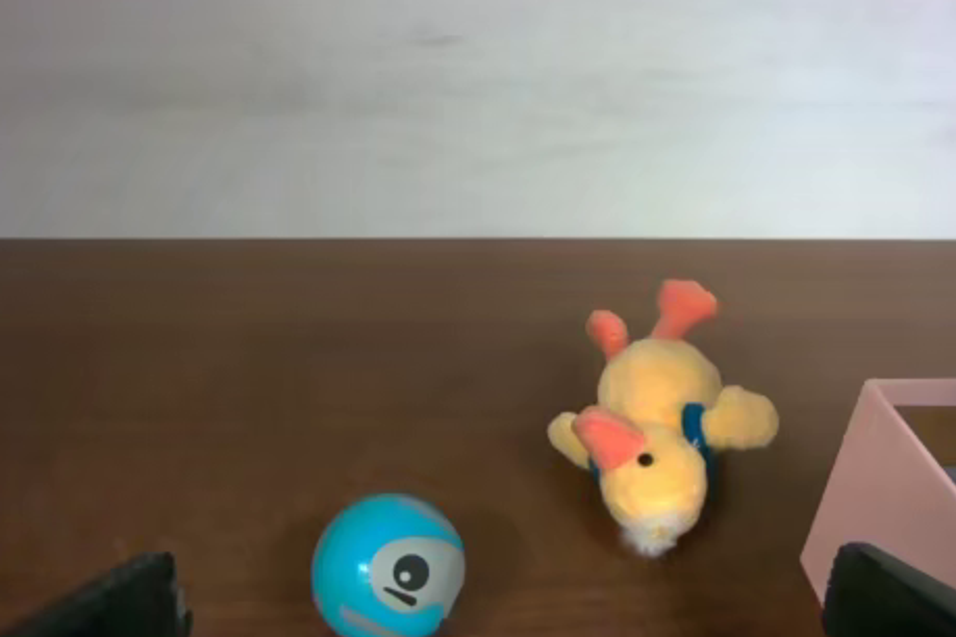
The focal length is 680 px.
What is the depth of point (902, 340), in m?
0.486
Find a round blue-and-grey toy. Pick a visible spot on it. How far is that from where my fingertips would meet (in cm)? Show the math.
Where the fingertips would meet: at (504, 584), depth ≈ 9.5 cm
Round blue-and-grey toy: at (388, 563), depth ≈ 24.3 cm
Ahead = object depth - fingertip depth = 24.3 - 9.5 = 14.8 cm
Right of the fingertips ≈ -4.3 cm
Down from the fingertips ≈ 4.5 cm
Straight-line distance = √(ahead² + right² + down²) = √(14.8² + (-4.3)² + 4.5²) = 16.1 cm
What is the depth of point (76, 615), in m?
0.073
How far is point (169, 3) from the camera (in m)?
0.522
